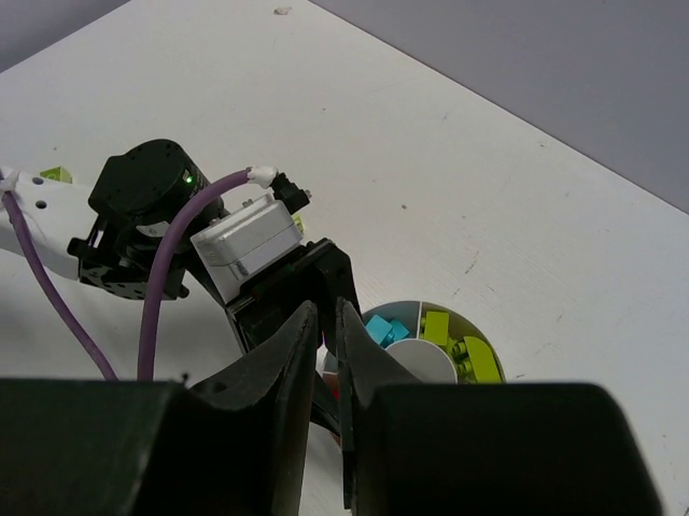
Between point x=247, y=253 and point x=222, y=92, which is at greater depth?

Point x=222, y=92 is farther.

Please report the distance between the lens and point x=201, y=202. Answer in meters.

Close to 0.228 metres.

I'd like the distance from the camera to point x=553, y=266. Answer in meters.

0.472 metres or so.

